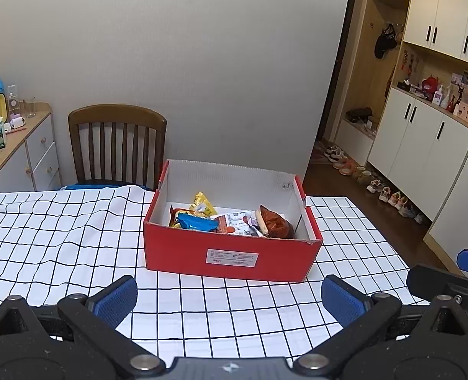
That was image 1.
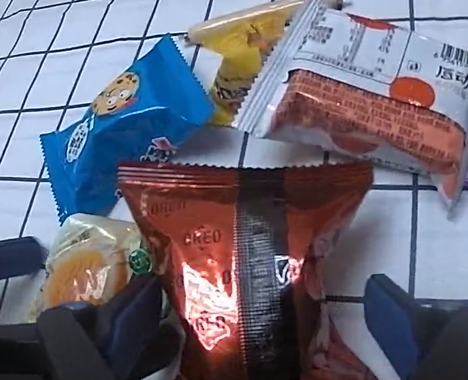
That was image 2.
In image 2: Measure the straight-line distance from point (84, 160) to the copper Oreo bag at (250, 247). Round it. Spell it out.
Twelve centimetres.
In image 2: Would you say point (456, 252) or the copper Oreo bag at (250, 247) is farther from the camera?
Point (456, 252).
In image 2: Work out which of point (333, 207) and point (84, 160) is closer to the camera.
Point (333, 207).
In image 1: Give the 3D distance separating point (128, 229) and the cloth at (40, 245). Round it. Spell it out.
Nineteen centimetres.
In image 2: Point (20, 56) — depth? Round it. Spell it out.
Thirty-two centimetres.
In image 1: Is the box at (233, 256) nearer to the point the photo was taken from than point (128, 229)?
Yes.
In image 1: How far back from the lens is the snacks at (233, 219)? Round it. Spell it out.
Fifty-two centimetres.
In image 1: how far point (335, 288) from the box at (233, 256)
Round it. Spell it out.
Thirty-four centimetres.
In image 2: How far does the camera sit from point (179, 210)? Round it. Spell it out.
Fourteen centimetres.
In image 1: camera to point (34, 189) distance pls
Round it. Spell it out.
Ninety centimetres.
